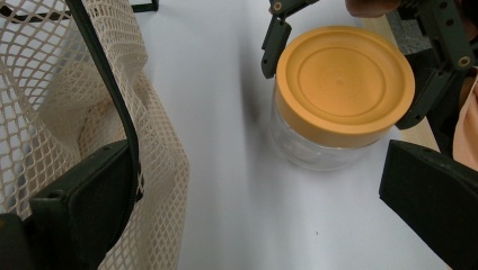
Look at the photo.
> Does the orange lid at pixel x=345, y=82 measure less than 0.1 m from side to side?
Yep.
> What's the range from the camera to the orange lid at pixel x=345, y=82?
Maybe 14.9 cm.
